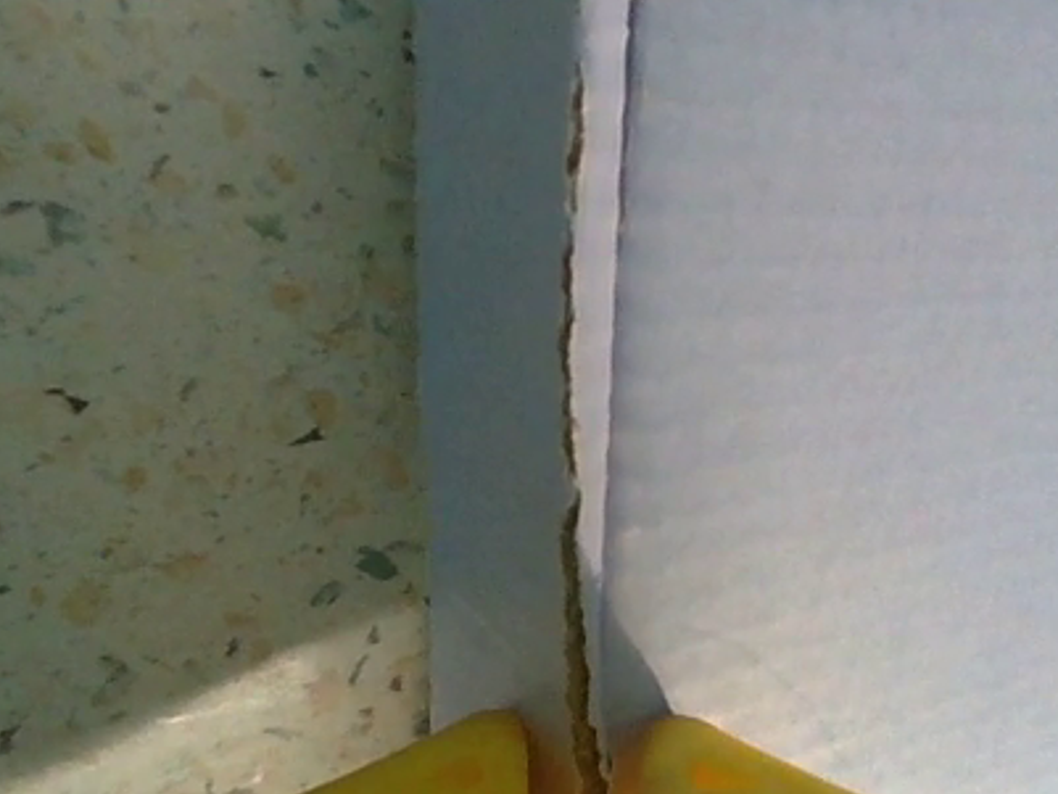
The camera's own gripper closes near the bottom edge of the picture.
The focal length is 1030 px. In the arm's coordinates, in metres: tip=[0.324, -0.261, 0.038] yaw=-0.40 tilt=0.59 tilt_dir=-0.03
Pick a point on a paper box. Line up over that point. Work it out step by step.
Paper box: pixel (919, 325)
Spot straight below the gripper: (583, 779)
Error right in the picture ≈ 0.033 m
Error up in the picture ≈ 0.039 m
Picture right, in the arm's axes = (cos(yaw), sin(yaw)) = (cos(-0.40), sin(-0.40)) = (0.921, -0.389)
Picture up, in the arm's axes = (-sin(yaw), cos(yaw)) = (0.389, 0.921)
Move = error right × picture right + error up × picture up = 0.033 × (0.921, -0.389) + 0.039 × (0.389, 0.921) = (0.046, 0.023) m
Goal = tip + move = (0.324, -0.261) + (0.046, 0.023) = (0.370, -0.238) m
Length of the move = √(0.046² + 0.023²) = 0.051 m
Lined up to begin with (within 0.02 m)? 0.051 ≥ 0.02, so no
